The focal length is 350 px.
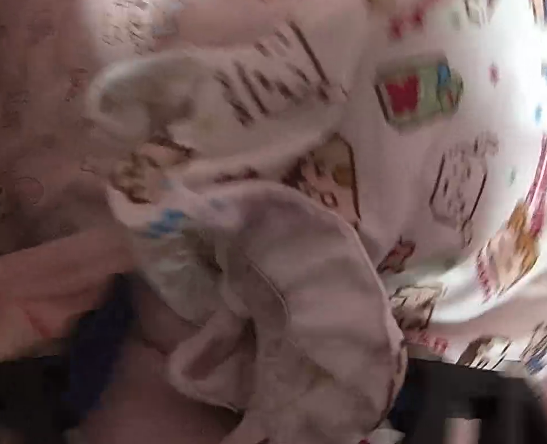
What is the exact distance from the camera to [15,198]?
143mm

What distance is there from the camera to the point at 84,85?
0.13 meters

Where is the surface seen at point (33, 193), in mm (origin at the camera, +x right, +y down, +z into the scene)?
(-117, -11, 141)

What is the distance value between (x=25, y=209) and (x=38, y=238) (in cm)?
1.7

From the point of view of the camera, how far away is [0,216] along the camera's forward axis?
14.5cm

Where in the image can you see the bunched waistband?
(290,322)

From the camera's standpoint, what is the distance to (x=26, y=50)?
130 mm

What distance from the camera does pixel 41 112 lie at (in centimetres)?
13.5

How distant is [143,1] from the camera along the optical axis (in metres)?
0.12

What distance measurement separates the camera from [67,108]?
0.438 ft

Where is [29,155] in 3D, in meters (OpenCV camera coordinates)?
(-0.120, -0.031, 0.139)

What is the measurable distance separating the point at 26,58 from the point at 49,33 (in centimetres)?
1.9

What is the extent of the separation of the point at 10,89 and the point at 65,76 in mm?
41

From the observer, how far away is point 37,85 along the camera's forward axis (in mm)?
134

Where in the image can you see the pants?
(517, 106)
